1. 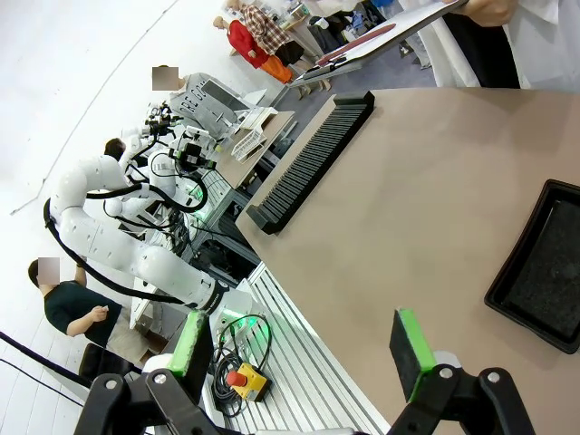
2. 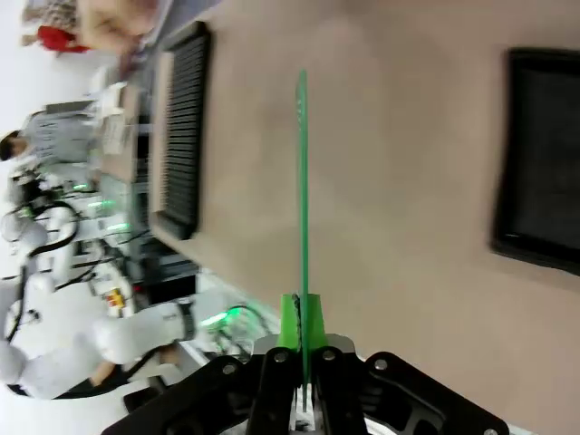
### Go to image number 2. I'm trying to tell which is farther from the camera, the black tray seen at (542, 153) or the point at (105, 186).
The point at (105, 186)

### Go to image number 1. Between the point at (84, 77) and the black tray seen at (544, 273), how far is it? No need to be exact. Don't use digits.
Five hundred thirty-eight centimetres

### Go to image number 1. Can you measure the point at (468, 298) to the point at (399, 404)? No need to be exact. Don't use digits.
Sixteen centimetres

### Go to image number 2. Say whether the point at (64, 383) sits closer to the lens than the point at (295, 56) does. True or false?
False

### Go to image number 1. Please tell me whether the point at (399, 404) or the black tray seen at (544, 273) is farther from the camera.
The point at (399, 404)

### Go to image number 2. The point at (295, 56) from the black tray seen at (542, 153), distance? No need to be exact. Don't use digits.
Thirty-six centimetres

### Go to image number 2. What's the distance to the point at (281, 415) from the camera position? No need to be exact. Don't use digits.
Eight centimetres

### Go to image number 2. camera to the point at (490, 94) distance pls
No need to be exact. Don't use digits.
Twenty-six centimetres

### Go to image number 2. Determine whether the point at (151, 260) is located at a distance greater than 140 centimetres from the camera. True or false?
True

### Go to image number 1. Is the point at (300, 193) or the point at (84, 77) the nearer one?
The point at (300, 193)

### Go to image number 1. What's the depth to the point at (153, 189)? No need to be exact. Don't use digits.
One hundred five centimetres

